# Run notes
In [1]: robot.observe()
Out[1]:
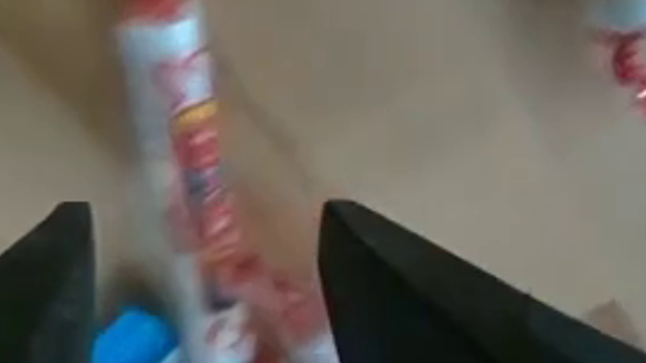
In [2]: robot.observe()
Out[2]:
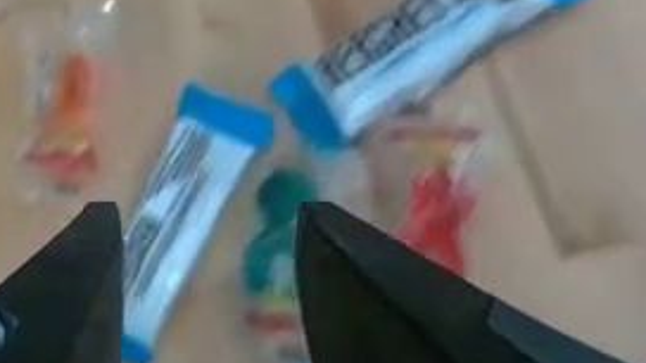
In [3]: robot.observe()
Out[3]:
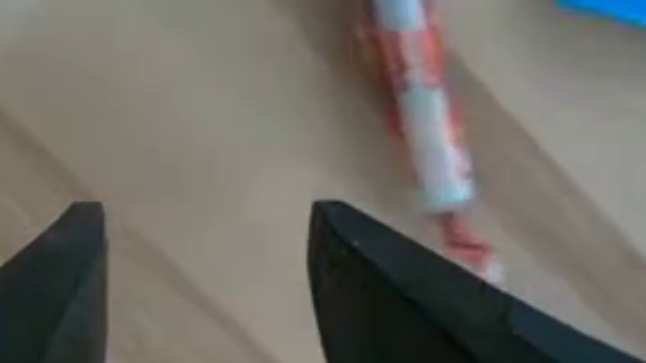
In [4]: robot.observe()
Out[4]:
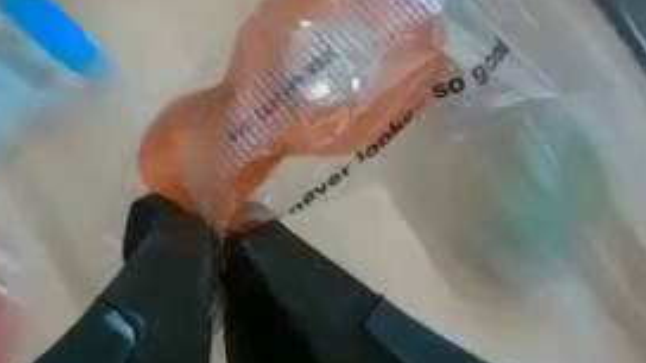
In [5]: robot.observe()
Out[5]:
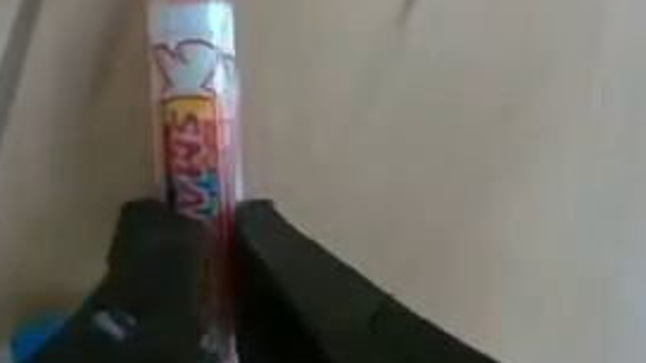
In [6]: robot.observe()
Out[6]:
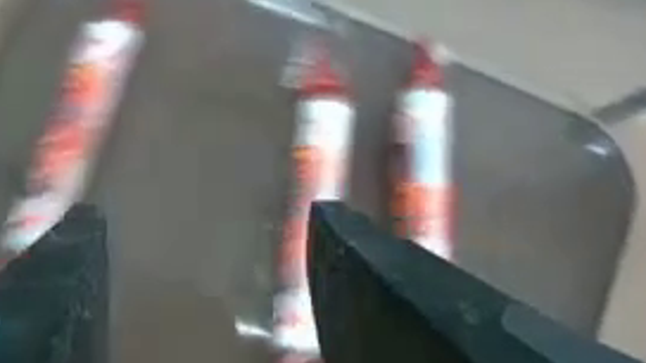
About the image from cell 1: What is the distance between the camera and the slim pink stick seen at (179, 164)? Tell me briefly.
4.8 inches.
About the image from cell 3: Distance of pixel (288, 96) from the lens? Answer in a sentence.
It's roughly 6.3 inches from the lens.
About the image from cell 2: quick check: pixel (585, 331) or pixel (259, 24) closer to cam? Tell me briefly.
Pixel (585, 331), by the look of it.
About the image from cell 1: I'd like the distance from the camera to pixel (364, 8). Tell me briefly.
Roughly 4.7 inches.
